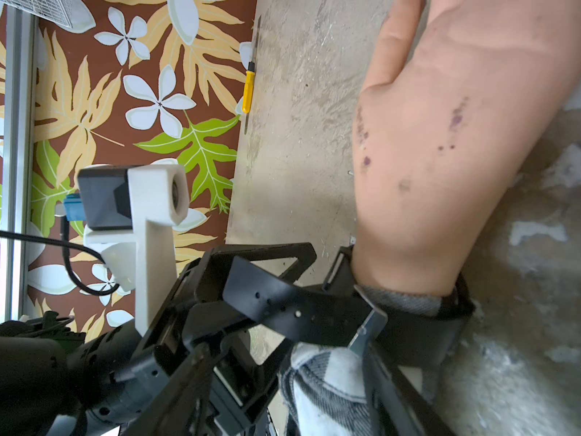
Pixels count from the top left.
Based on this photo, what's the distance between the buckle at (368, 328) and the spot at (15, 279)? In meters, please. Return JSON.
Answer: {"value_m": 0.707}
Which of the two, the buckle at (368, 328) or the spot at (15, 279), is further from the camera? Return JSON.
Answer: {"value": "spot at (15, 279)"}
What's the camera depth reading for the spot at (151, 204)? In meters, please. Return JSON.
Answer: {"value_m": 0.128}
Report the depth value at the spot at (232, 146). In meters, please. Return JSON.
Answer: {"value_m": 0.636}
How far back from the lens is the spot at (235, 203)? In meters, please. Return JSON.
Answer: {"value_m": 0.556}
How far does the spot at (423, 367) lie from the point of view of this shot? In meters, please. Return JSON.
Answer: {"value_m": 0.101}
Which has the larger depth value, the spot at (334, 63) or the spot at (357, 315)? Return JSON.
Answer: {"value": "spot at (334, 63)"}
